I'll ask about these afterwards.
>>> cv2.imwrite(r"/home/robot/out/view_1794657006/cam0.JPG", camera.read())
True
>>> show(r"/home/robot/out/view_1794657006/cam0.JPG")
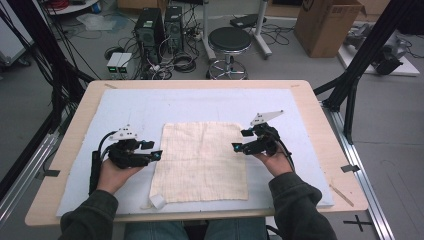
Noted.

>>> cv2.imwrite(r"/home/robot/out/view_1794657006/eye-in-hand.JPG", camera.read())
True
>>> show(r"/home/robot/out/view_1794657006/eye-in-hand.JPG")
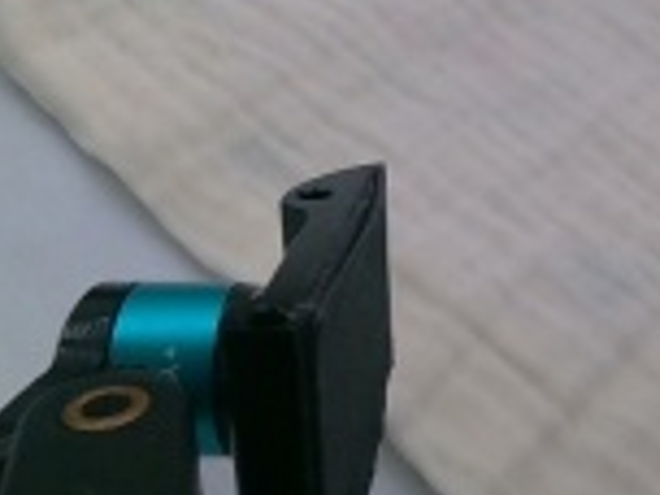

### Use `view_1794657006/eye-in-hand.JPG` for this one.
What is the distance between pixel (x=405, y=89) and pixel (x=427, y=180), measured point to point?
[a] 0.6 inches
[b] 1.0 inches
[b] 1.0 inches

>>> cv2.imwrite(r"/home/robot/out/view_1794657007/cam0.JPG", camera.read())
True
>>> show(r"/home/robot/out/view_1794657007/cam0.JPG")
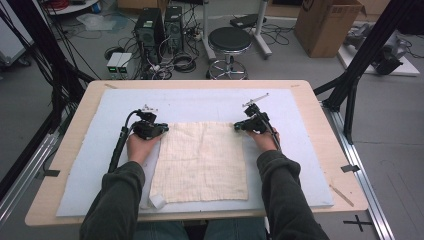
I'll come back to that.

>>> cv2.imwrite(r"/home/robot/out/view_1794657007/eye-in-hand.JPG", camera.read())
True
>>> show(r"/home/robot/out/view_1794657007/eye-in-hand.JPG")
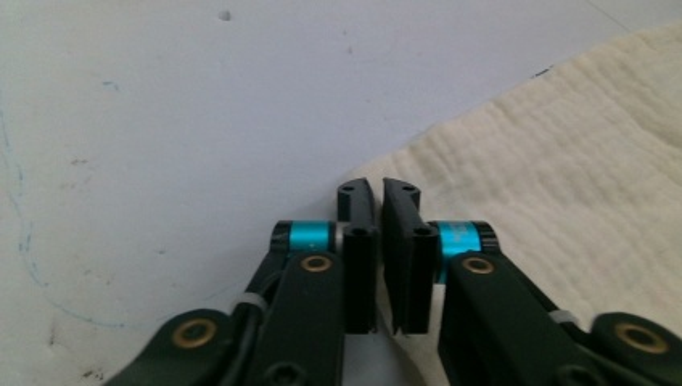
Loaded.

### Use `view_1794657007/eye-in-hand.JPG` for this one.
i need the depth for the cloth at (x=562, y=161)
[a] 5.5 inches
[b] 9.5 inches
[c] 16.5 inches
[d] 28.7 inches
[a] 5.5 inches

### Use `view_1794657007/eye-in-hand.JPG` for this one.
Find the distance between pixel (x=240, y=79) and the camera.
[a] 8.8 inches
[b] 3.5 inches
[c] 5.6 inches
[c] 5.6 inches

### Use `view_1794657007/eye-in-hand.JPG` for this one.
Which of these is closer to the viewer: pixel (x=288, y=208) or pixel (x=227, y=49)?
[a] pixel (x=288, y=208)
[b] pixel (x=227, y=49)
[a] pixel (x=288, y=208)

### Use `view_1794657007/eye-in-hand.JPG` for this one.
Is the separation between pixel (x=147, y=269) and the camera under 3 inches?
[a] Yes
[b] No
[b] No

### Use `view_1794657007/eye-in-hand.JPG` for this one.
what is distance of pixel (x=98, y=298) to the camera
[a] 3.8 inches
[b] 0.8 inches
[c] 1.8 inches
[a] 3.8 inches

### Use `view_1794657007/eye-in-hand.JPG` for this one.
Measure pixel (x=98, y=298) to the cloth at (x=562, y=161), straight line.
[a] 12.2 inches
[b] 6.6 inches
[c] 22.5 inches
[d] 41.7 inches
[b] 6.6 inches

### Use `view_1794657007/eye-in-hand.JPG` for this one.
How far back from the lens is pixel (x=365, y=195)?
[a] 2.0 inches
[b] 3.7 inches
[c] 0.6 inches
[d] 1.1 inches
[b] 3.7 inches

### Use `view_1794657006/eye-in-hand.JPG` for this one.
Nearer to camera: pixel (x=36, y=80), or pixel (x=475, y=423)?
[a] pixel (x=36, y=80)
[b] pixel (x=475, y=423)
[b] pixel (x=475, y=423)

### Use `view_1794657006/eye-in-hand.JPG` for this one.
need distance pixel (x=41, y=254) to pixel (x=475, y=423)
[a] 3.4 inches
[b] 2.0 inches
[a] 3.4 inches

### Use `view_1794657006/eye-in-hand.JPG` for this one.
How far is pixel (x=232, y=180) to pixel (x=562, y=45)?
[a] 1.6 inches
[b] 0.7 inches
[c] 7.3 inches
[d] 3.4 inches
[d] 3.4 inches

